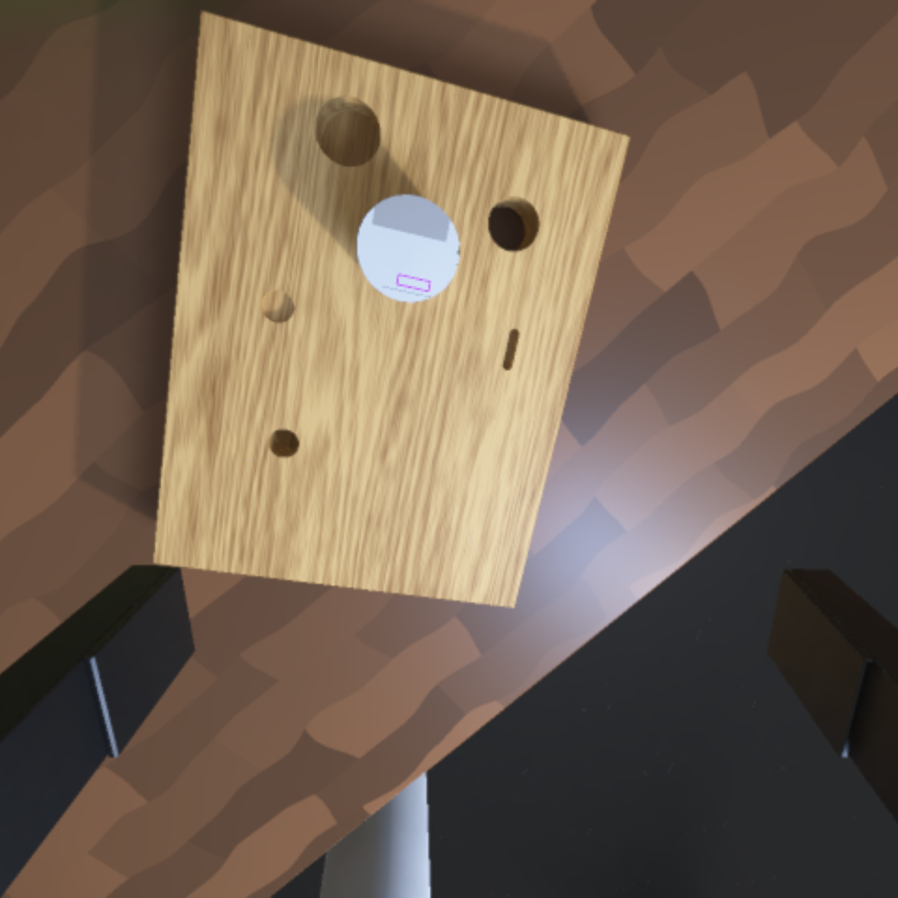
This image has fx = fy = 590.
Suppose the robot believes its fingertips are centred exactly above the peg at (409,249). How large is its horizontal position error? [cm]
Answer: 6.7
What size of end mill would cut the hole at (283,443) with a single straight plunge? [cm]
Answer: 1.2
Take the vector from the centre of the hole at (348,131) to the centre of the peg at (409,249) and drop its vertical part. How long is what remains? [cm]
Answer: 4.7
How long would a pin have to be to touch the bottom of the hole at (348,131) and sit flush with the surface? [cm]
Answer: 2.0
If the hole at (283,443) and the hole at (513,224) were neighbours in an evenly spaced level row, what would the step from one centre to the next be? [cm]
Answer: 12.7
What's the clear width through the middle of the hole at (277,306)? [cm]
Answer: 1.2
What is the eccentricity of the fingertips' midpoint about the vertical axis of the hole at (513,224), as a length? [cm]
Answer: 8.3
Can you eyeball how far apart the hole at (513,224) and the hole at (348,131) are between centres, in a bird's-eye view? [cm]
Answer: 6.9
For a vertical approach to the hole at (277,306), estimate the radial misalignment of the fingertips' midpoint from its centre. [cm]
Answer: 7.6
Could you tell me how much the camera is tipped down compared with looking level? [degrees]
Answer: 74
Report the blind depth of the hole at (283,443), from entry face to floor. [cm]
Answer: 1.6
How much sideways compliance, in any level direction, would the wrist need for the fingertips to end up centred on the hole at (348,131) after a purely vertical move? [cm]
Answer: 11.2
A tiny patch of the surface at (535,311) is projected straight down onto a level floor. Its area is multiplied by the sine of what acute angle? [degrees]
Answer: 90
